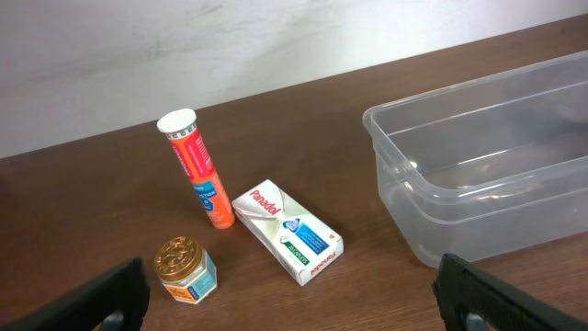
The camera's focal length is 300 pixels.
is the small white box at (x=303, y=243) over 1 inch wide yes
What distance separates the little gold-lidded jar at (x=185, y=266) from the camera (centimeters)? around 24.1 centimeters
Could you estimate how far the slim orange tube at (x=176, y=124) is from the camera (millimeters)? around 255 millimeters
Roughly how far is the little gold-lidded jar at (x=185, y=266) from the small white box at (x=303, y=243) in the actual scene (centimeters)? around 10.1 centimeters
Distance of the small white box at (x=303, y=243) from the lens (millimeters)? around 267 millimeters
